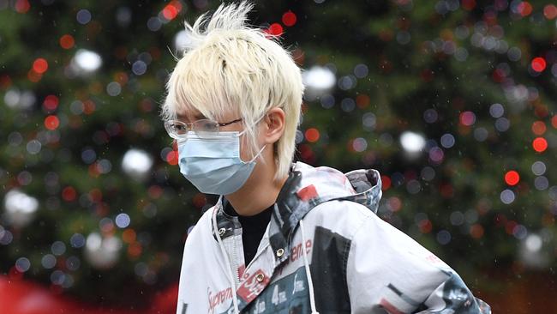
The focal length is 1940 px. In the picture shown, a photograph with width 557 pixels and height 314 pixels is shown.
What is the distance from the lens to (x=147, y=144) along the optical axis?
11852 mm

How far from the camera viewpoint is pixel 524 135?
12.2 metres

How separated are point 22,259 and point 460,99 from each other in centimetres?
305

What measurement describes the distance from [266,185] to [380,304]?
0.74 meters

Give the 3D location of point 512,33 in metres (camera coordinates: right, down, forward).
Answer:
(1.46, -0.77, 12.17)

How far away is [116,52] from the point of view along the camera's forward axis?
39.4 feet

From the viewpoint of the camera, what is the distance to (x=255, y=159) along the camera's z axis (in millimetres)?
5141

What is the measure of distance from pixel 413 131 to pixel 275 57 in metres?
6.72

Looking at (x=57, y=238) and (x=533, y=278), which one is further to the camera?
(x=533, y=278)

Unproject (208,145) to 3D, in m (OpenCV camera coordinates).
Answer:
(-0.19, -0.03, 5.18)

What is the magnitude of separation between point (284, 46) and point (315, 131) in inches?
24.0

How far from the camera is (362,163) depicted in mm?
11617

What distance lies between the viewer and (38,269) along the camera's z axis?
41.2ft

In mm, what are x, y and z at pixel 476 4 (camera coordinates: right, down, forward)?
(1267, -975, 12445)

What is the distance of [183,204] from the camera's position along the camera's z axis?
39.3ft

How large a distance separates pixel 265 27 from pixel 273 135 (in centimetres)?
647

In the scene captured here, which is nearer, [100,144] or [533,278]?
[100,144]

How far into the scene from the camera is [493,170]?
39.9 ft

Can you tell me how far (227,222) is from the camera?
209 inches

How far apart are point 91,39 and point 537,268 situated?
365cm
